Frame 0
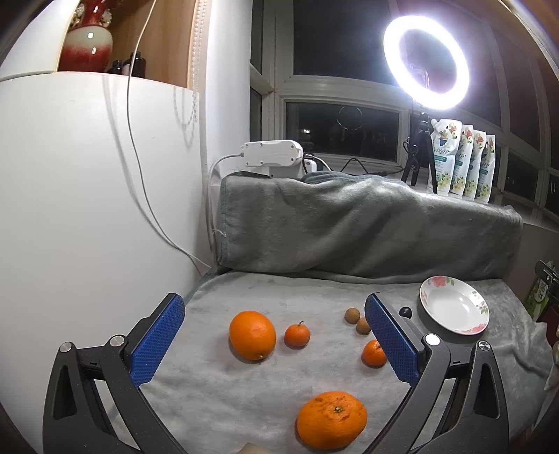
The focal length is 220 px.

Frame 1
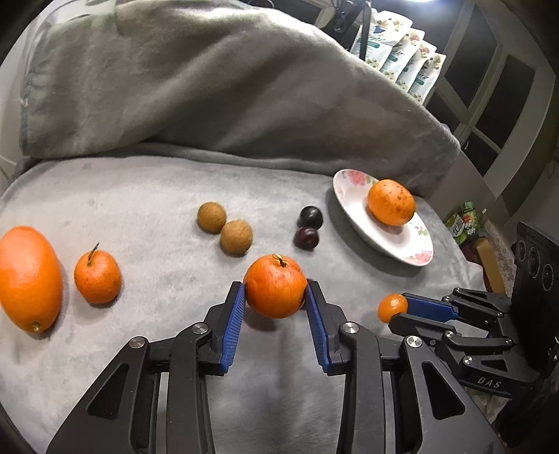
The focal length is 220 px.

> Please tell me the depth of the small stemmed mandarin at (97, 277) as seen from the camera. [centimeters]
roughly 10 cm
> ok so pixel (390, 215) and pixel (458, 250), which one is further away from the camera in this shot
pixel (458, 250)
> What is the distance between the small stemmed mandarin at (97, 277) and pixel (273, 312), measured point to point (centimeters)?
roughly 11 cm
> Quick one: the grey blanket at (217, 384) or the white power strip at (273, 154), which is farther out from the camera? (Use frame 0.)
the white power strip
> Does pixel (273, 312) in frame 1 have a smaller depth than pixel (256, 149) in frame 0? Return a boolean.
true
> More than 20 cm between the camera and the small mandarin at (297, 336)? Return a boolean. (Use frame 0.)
true
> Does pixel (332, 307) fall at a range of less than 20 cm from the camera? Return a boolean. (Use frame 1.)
true
